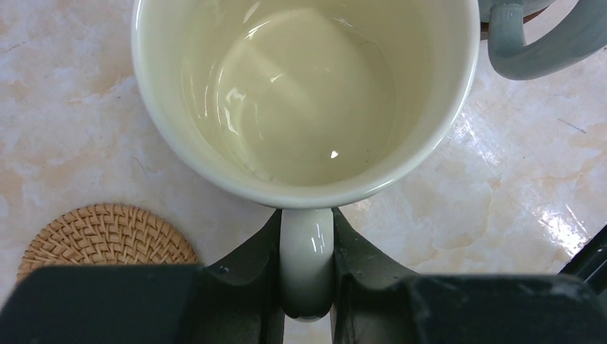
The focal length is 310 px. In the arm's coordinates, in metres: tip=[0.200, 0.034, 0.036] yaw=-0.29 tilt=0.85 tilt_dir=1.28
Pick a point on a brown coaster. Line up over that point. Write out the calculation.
Brown coaster: pixel (532, 16)
Spot straight below the gripper: (308, 212)
Gap right in the picture ≈ 0.122 m
Gap up in the picture ≈ 0.105 m
Picture right, in the arm's axes = (cos(yaw), sin(yaw)) = (cos(-0.29), sin(-0.29)) = (0.958, -0.286)
Picture up, in the arm's axes = (-sin(yaw), cos(yaw)) = (0.286, 0.958)
Move = gap right × picture right + gap up × picture up = 0.122 × (0.958, -0.286) + 0.105 × (0.286, 0.958) = (0.147, 0.066) m
Target = tip + move = (0.200, 0.034) + (0.147, 0.066) = (0.347, 0.100) m
Length of the move = √(0.147² + 0.066²) = 0.161 m
Lined up already (within 0.02 m)? 0.161 ≥ 0.02, so no
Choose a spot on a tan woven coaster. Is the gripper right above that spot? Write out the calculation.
Tan woven coaster: pixel (104, 233)
Spot straight below the gripper: (308, 212)
Gap right in the picture ≈ -0.112 m
Gap up in the picture ≈ -0.015 m
Picture right, in the arm's axes = (cos(yaw), sin(yaw)) = (cos(-0.29), sin(-0.29)) = (0.958, -0.286)
Picture up, in the arm's axes = (-sin(yaw), cos(yaw)) = (0.286, 0.958)
Move = gap right × picture right + gap up × picture up = -0.112 × (0.958, -0.286) + (-0.015) × (0.286, 0.958) = (-0.112, 0.018) m
Target = tip + move = (0.200, 0.034) + (-0.112, 0.018) = (0.088, 0.052) m
Length of the move = √((-0.112)² + 0.018²) = 0.113 m
Lined up (within 0.02 m)? 0.113 ≥ 0.02, so no
